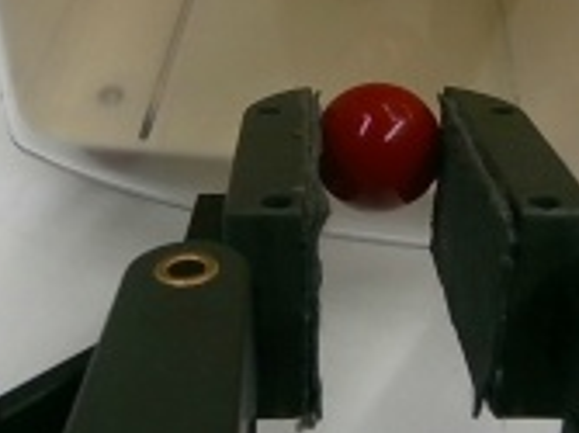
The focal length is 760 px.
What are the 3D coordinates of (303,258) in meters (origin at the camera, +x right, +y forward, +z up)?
(0.002, 0.081, -0.004)

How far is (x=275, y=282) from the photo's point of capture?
81mm

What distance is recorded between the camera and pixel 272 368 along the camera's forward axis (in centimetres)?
8.4

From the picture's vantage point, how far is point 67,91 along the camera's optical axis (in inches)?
6.16

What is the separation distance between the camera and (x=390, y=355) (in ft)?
0.483

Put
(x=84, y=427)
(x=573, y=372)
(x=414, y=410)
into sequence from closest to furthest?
(x=84, y=427) < (x=573, y=372) < (x=414, y=410)

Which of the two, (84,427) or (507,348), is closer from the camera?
(84,427)

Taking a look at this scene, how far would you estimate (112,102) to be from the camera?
0.511ft

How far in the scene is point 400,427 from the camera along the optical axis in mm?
138

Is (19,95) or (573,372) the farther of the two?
(19,95)

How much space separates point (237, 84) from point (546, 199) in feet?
0.297

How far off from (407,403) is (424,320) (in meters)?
0.019

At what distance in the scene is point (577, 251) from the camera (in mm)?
79

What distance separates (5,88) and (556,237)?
12.6 centimetres

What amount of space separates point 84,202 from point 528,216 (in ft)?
0.354

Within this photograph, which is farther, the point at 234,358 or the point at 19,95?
the point at 19,95

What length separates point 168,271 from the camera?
77mm

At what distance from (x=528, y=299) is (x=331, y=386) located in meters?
0.067

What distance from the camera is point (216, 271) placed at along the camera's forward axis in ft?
0.249

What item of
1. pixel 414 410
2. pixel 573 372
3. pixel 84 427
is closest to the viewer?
pixel 84 427

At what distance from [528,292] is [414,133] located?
0.035 metres

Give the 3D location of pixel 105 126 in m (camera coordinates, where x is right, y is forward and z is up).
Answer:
(-0.037, 0.155, 0.019)

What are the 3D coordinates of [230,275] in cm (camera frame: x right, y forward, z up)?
(-0.6, 7.5, -0.6)
